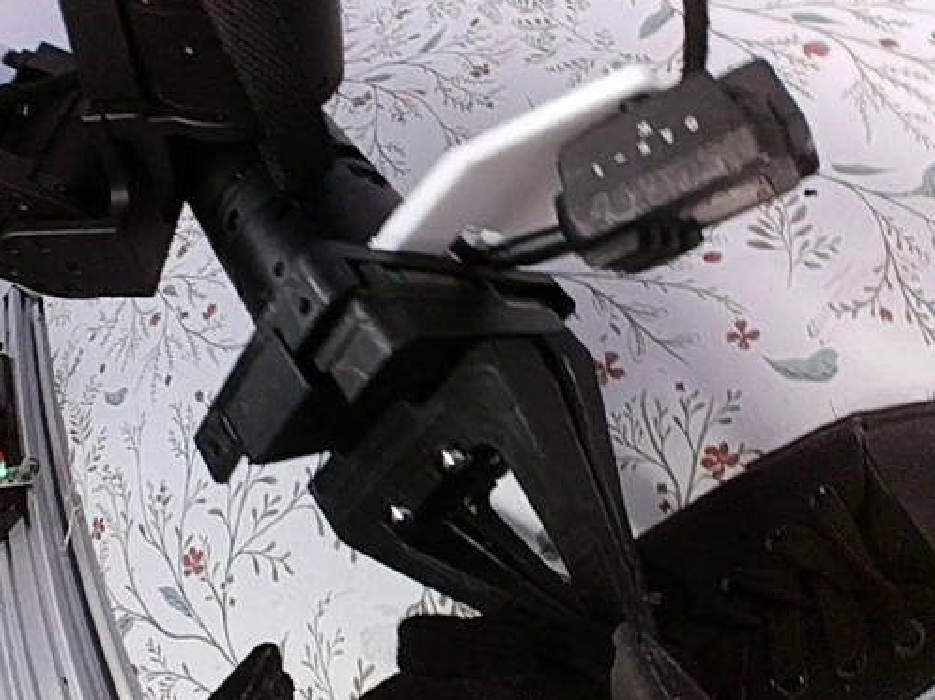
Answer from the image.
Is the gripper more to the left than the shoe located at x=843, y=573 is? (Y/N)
Y

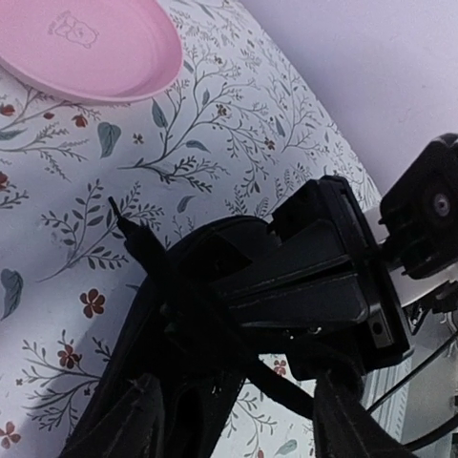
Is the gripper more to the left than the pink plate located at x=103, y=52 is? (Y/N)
N

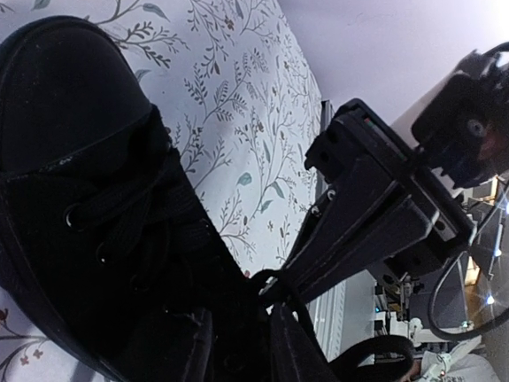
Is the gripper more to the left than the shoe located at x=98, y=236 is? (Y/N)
N

